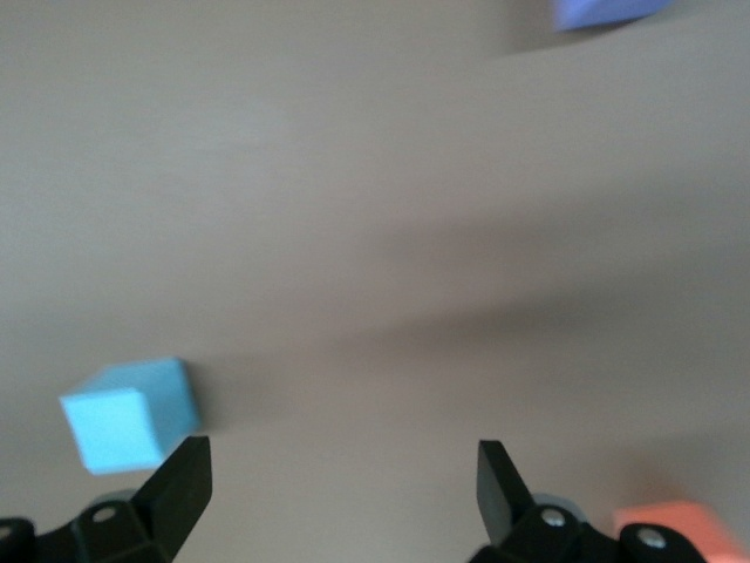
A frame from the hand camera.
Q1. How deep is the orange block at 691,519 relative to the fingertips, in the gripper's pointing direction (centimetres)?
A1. 19.1

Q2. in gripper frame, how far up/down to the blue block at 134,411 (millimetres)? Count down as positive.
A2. 53

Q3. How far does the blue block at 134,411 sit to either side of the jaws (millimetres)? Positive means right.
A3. -166

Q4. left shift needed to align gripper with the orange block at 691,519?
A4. No

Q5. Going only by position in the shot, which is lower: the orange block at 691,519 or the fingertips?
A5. The orange block at 691,519

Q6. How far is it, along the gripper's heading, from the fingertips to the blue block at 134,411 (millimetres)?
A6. 162

